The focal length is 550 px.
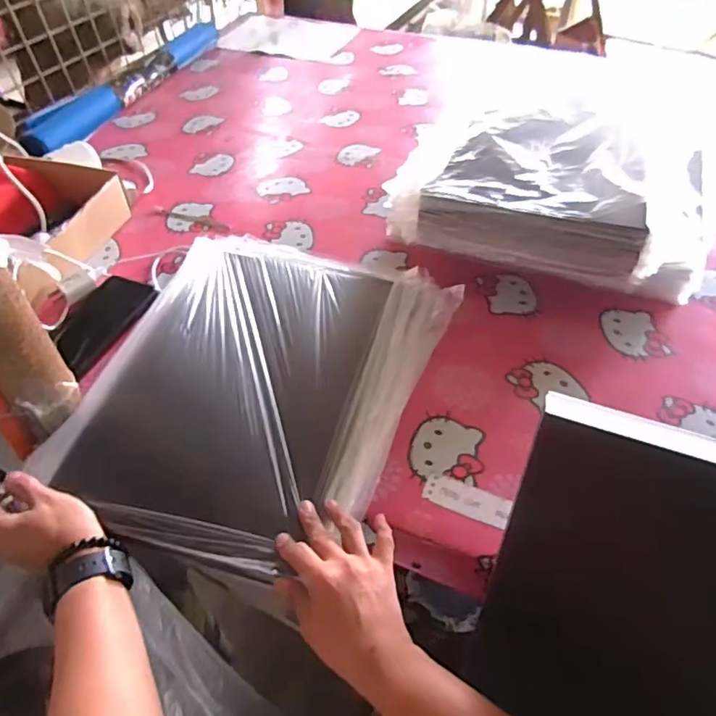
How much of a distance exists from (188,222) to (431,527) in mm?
581

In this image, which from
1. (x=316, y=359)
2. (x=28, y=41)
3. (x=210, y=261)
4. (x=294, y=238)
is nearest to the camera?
(x=316, y=359)

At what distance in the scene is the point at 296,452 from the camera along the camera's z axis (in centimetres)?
52.9

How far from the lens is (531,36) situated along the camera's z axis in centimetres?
222.6

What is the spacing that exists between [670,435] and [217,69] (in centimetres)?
119.4

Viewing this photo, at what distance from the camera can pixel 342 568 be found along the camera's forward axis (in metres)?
0.413

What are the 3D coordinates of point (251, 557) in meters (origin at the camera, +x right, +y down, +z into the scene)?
(-0.090, 0.168, 0.463)

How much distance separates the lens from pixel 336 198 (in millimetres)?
867

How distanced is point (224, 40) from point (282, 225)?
77.7cm

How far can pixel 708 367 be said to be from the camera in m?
0.624

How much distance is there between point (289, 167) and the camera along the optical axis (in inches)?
36.84

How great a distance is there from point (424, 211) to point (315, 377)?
248 millimetres

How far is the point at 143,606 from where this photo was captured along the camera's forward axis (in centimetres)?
52.6

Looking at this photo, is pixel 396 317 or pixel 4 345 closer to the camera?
pixel 4 345

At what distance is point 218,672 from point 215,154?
78.8 cm

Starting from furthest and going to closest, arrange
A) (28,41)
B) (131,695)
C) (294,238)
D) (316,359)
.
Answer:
(28,41) > (294,238) > (316,359) > (131,695)

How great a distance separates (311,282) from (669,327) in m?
0.438

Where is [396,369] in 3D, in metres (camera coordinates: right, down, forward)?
(0.041, 0.013, 0.595)

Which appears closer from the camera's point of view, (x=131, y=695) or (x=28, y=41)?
(x=131, y=695)

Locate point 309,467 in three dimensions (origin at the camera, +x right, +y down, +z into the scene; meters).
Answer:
(-0.045, 0.103, 0.518)

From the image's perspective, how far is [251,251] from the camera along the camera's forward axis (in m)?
0.718

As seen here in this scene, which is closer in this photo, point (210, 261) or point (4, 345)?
point (4, 345)

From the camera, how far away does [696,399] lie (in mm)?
596
